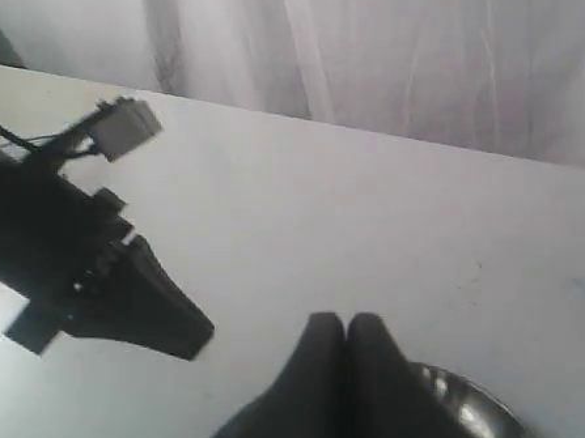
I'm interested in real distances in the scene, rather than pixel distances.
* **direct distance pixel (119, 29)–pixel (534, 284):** 45.3 inches
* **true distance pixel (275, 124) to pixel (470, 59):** 13.4 inches
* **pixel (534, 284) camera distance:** 22.9 inches
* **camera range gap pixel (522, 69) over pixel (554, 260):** 7.7 inches
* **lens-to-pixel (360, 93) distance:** 40.2 inches
